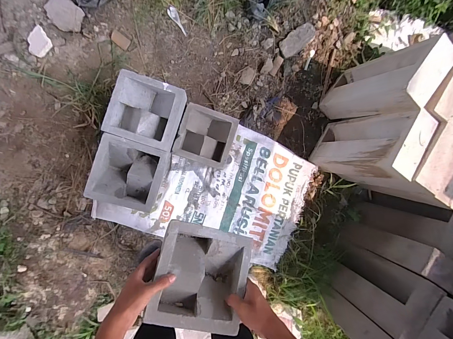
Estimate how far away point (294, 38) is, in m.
0.935
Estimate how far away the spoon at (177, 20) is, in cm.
91.6
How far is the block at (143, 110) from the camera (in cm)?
76.1
